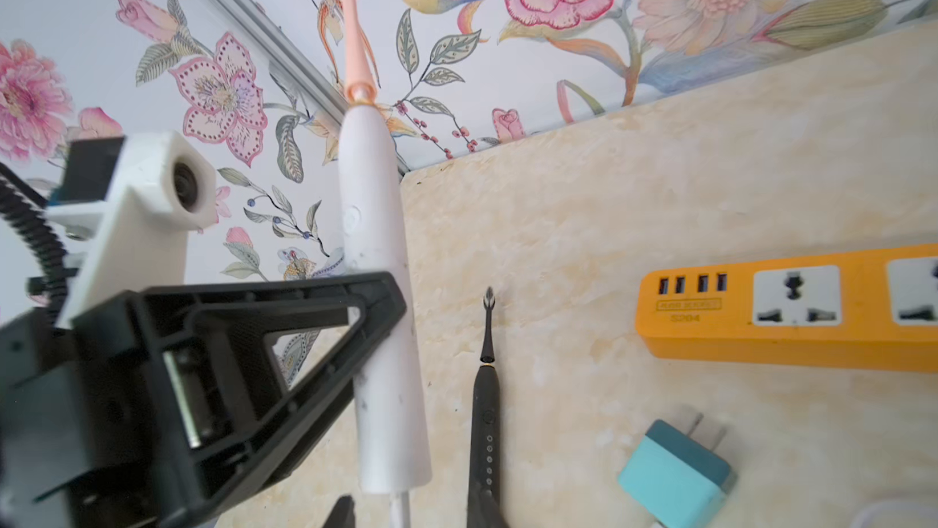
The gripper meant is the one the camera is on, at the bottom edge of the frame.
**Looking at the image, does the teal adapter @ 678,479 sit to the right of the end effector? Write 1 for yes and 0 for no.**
1

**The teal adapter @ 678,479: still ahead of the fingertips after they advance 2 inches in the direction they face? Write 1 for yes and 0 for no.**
1

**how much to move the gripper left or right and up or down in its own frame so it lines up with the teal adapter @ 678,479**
right: 5.5 inches, down: 3.2 inches

